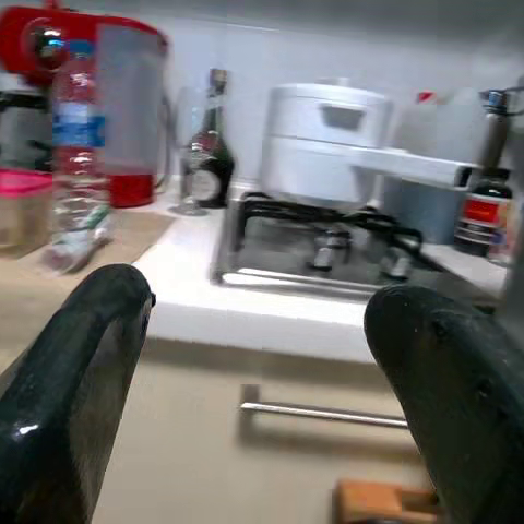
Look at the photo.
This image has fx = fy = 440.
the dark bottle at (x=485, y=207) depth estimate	62.5 centimeters.
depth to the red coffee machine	59.5 centimeters.
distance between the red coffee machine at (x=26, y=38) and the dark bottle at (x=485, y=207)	67.6 centimeters.
